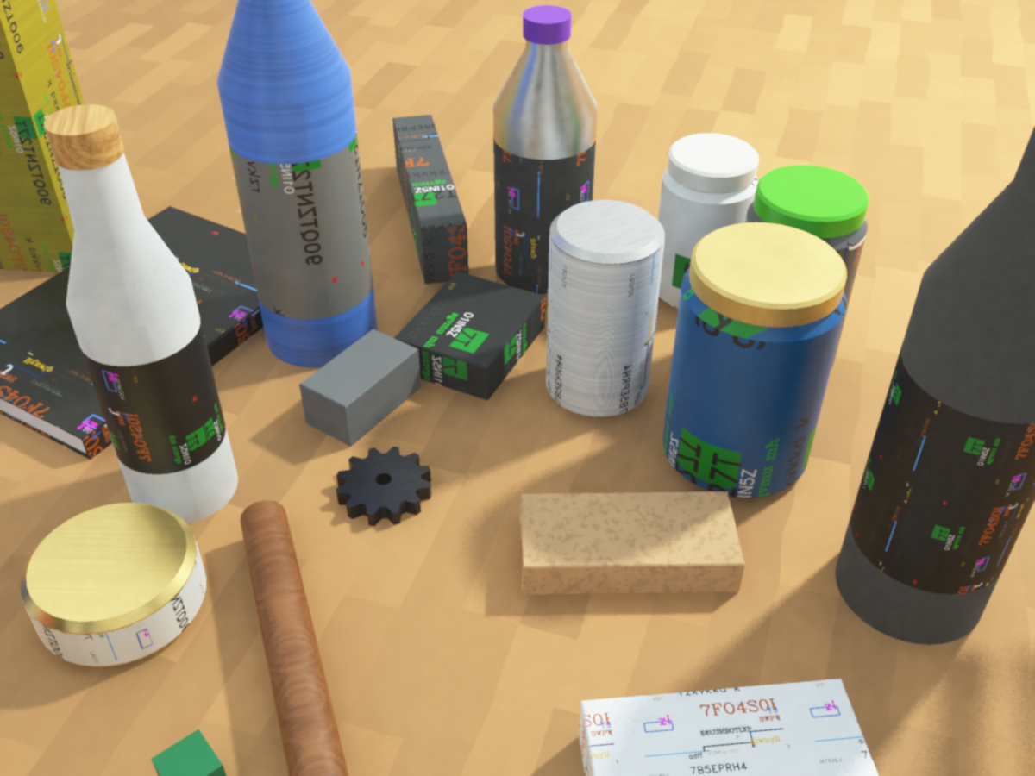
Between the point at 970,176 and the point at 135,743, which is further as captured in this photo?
the point at 970,176

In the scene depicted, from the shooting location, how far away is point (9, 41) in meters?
0.67

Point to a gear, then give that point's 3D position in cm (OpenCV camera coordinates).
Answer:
(384, 485), at (-7.6, 5.6, 60.3)

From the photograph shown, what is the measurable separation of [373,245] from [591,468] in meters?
0.29

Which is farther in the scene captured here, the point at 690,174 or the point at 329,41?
the point at 690,174

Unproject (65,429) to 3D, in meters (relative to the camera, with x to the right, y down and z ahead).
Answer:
(-0.269, 0.025, 0.629)

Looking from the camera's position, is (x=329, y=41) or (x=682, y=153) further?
(x=682, y=153)

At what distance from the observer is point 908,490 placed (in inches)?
18.92

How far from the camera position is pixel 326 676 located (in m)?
0.52

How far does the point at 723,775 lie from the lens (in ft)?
1.46

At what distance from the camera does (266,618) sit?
0.52m

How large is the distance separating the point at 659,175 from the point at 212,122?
0.41 m

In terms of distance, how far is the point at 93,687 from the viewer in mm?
512

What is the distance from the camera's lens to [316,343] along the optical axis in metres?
0.69

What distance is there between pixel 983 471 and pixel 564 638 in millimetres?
214

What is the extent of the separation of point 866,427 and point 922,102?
0.49 m

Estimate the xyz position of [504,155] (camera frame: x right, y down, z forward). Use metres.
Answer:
(-0.008, -0.150, 0.683)

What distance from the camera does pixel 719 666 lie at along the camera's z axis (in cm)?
52.2
